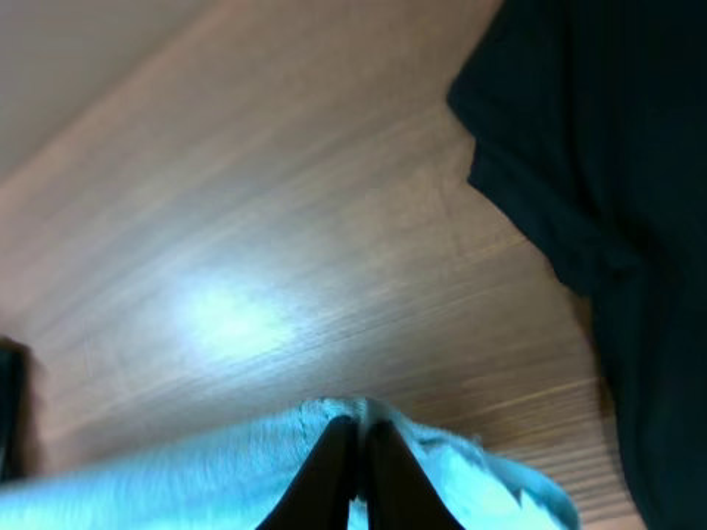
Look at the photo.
The camera is separated from the spot at [128, 64] by 58 cm.
The distance from the spot at [688, 178] to the spot at [616, 133] is 6 cm.
Seen from the camera, the spot at [616, 133] lies at a depth of 37 cm.
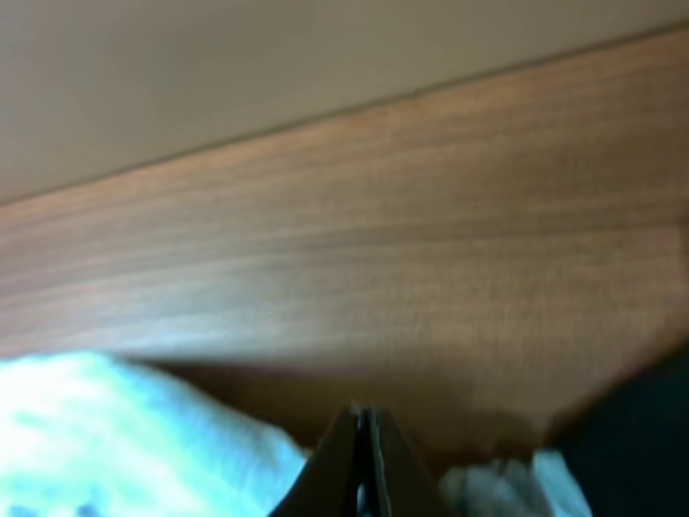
The camera is separated from the spot at [343, 208] by 34 cm.
The distance from the spot at [297, 229] to the spot at [640, 76] is 25 cm.
Seen from the camera, the spot at [640, 76] lies at a depth of 29 cm.
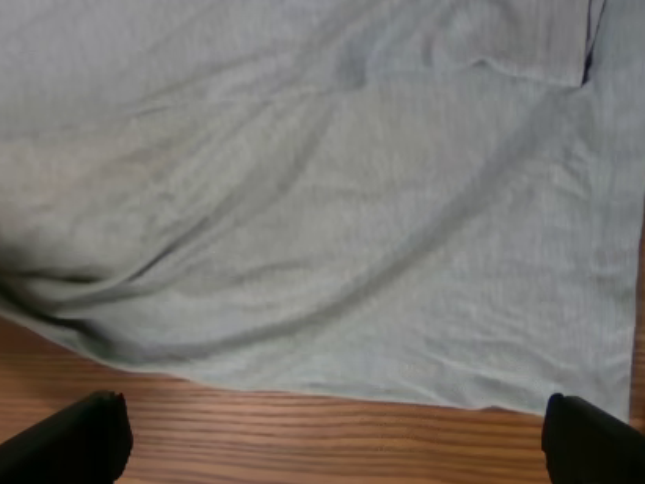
The camera is separated from the spot at [405, 425] by 32 cm.
The distance from the spot at [405, 425] to the spot at [118, 128] is 25 cm.
Seen from the camera, the spot at [118, 128] lies at a depth of 31 cm.
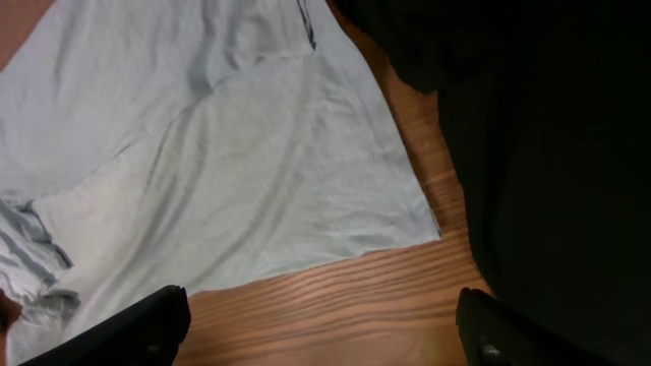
The camera is separated from the spot at [337, 20] by 22 cm.
The distance from the spot at [275, 64] to the spot at [230, 27] is 4 cm.
Seen from the camera, the spot at [438, 117] lies at a depth of 23 cm.
